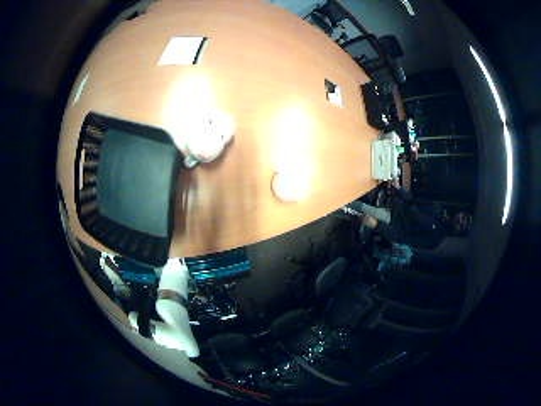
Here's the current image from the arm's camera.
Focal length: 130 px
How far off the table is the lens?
40.4 centimeters

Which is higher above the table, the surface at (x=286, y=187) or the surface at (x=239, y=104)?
the surface at (x=286, y=187)

